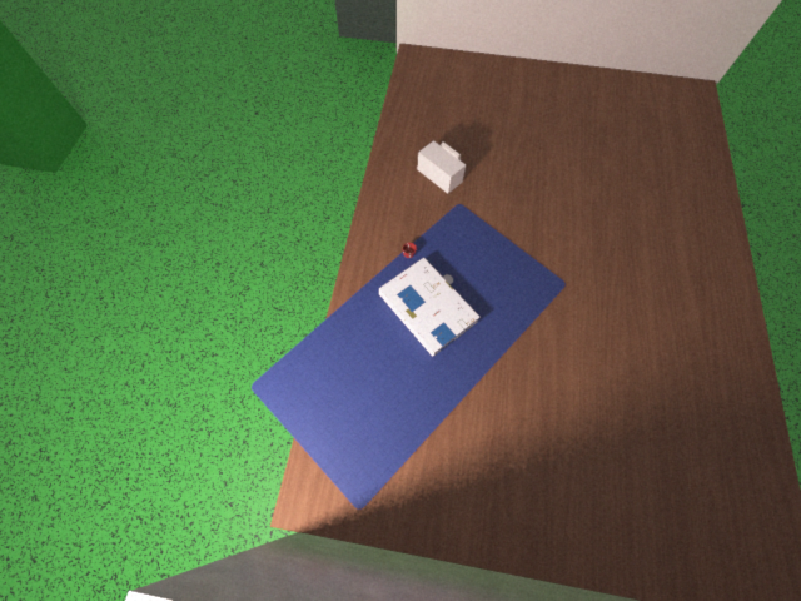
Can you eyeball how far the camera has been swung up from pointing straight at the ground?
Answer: ~25°
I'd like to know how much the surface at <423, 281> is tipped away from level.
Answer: ~0°
